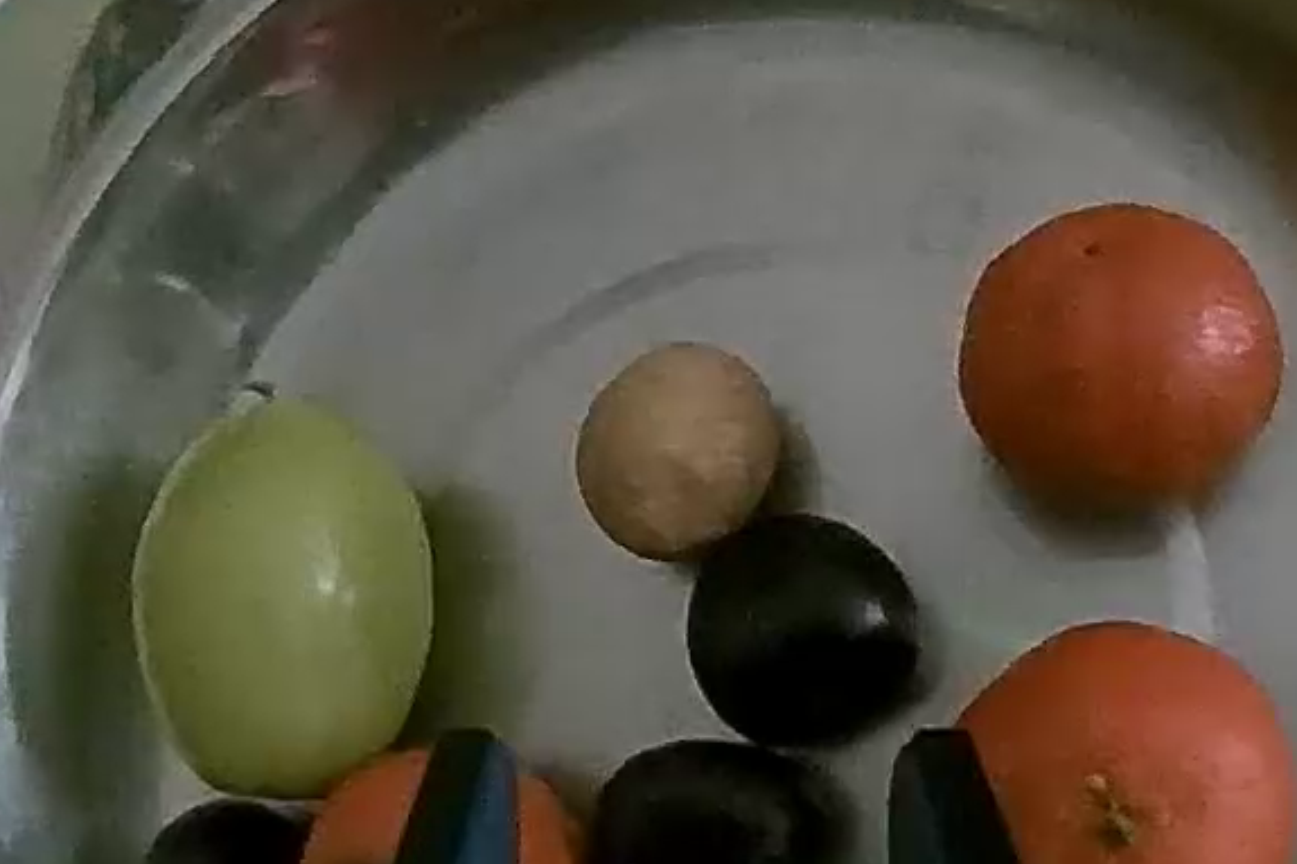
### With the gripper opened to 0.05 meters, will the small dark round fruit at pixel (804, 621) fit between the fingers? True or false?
true

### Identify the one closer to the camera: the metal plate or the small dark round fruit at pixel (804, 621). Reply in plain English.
Between the metal plate and the small dark round fruit at pixel (804, 621), the one more in the foreground is the small dark round fruit.

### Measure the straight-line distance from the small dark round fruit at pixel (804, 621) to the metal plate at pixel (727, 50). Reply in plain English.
The small dark round fruit at pixel (804, 621) and the metal plate at pixel (727, 50) are 0.086 meters apart.

